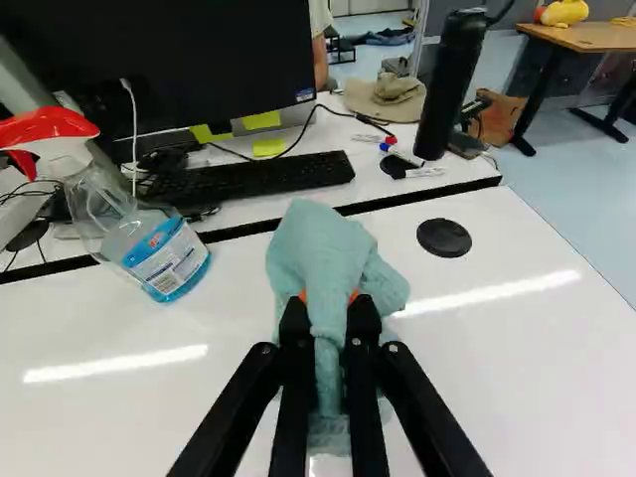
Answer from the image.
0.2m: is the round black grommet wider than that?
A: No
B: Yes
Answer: A
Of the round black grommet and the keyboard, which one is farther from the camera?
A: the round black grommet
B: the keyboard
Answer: B
